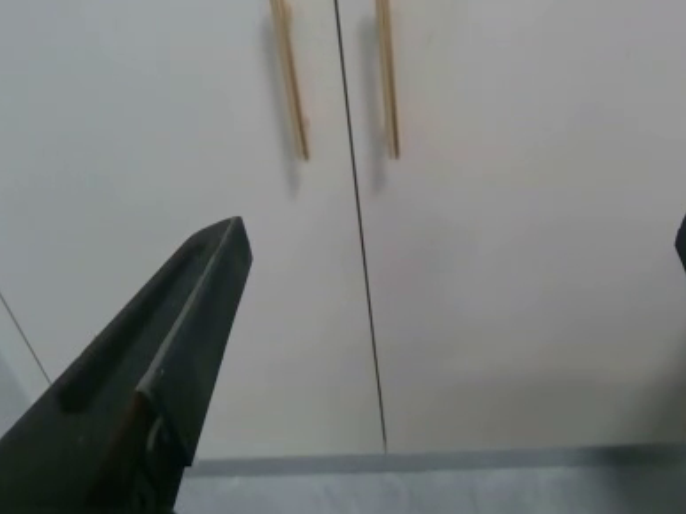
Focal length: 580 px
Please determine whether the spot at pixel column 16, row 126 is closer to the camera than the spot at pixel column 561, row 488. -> Yes
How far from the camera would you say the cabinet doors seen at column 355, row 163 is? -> 54 centimeters
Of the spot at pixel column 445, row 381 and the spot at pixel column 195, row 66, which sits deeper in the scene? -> The spot at pixel column 445, row 381
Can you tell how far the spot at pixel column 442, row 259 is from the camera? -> 59 centimeters
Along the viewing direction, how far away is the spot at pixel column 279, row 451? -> 78 centimeters
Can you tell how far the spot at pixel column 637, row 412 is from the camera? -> 69 centimeters
